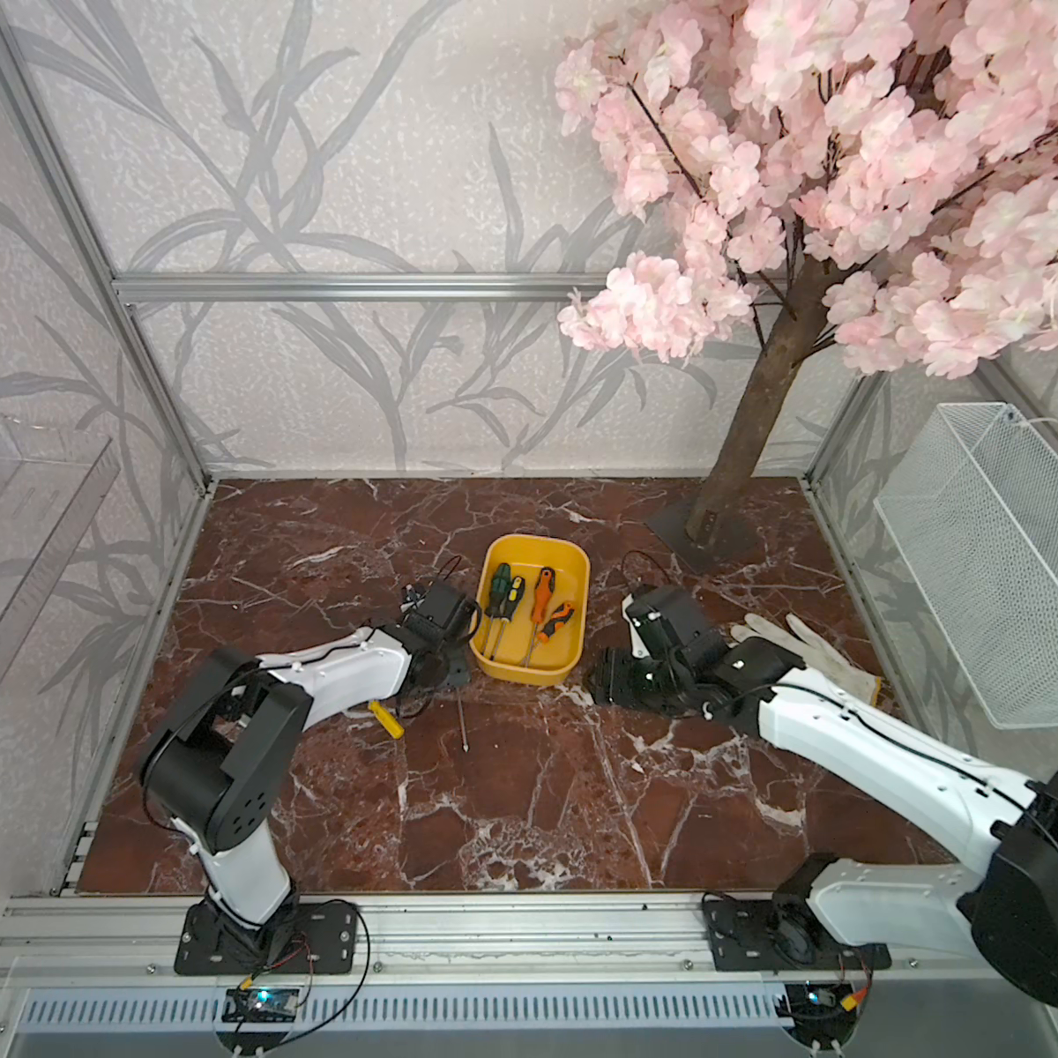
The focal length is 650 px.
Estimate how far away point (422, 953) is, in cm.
74.1
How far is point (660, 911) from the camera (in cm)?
78.3
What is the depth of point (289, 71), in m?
0.77
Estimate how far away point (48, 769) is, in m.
0.85
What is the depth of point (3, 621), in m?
0.60
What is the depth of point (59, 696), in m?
0.88
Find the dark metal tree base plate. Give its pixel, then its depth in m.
(742, 544), 1.126 m
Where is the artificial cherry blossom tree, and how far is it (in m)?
(954, 189), 0.565 m
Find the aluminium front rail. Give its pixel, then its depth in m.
(36, 936), 0.763 m
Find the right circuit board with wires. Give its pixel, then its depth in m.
(825, 1013), 0.726 m
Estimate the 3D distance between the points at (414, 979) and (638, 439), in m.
0.92
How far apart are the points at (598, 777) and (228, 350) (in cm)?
86.7
